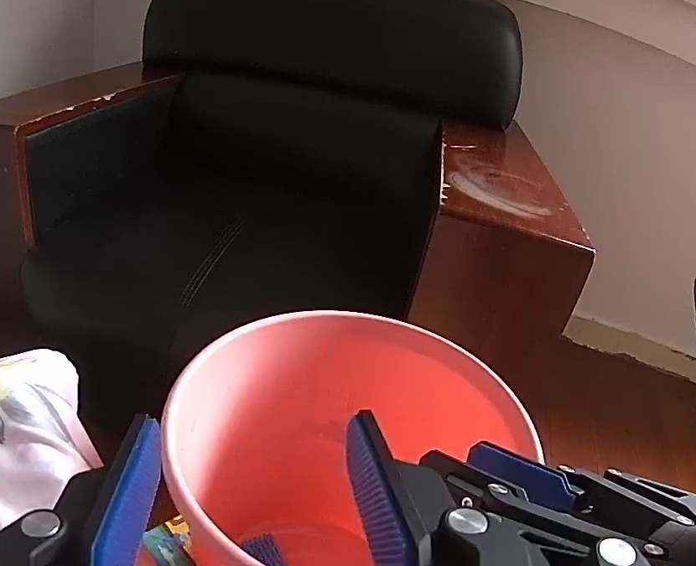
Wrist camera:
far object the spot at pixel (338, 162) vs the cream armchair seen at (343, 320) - not in this picture
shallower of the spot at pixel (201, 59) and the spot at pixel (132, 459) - the spot at pixel (132, 459)
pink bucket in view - true
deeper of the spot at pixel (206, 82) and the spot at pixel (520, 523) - the spot at pixel (206, 82)
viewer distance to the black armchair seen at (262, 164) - 973 mm
